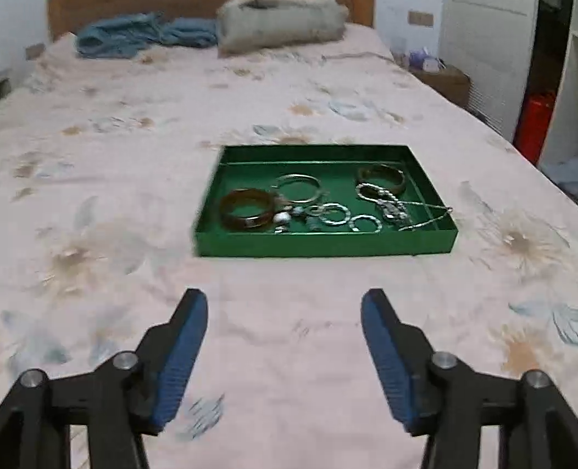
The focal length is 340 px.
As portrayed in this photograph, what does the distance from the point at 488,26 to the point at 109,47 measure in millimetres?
1834

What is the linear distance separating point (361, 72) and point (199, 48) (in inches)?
29.32

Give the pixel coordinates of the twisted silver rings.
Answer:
(334,214)

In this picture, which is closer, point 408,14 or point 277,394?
point 277,394

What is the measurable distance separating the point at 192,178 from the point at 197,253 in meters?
0.17

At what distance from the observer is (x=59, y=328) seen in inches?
10.95

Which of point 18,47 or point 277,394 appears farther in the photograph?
point 18,47

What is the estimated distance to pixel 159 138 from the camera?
0.61 m

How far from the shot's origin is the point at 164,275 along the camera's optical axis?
347mm

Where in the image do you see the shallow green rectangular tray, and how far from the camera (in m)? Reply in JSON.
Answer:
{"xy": [326, 244], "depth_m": 0.363}

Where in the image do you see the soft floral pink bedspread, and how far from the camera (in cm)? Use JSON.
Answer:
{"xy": [69, 187], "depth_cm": 48.1}

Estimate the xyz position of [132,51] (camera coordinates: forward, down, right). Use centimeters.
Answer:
(121.7, -79.8, -69.6)

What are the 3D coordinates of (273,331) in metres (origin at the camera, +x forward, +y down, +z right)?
(0.300, 0.089, -0.014)

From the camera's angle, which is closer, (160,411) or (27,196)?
(160,411)

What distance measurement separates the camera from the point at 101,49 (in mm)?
1176

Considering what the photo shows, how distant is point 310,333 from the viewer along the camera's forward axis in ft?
0.98

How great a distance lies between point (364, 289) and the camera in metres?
0.34

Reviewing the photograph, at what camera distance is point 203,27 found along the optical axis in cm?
126.2

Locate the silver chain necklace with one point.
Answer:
(405,210)

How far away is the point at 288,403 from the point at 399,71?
1165 mm

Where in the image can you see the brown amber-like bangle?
(247, 209)

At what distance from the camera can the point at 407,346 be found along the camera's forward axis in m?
0.08
